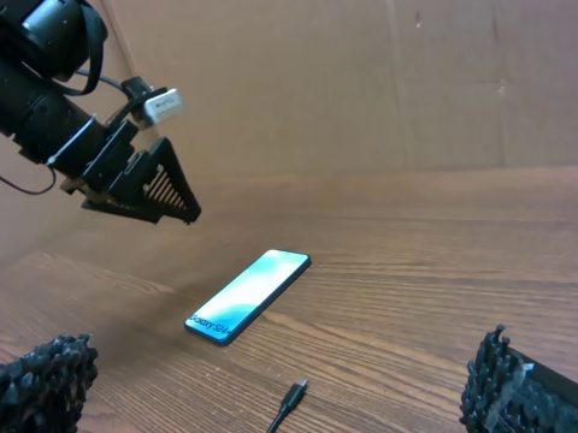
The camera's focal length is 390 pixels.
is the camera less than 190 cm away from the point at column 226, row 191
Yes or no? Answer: Yes
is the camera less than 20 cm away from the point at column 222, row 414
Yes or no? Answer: No
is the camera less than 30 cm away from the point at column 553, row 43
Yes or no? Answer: No
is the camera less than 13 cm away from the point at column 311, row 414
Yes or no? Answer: No
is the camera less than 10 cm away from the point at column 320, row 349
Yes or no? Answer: No
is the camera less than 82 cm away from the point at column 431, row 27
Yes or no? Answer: Yes
